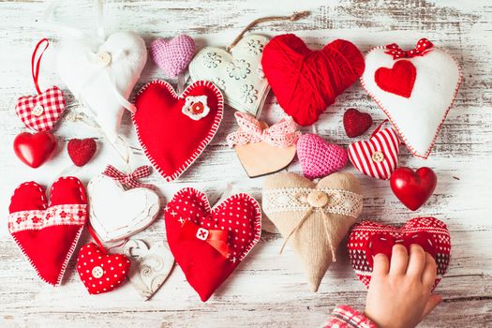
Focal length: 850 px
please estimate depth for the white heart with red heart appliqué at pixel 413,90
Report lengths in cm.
About 84.0 centimeters.
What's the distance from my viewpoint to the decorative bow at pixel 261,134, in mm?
About 855 millimeters.
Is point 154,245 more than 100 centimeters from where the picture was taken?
No.
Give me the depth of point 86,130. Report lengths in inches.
About 34.9 inches.
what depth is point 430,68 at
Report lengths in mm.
About 846 millimeters.
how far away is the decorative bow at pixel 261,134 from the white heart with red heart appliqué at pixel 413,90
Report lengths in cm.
About 15.7 centimeters.
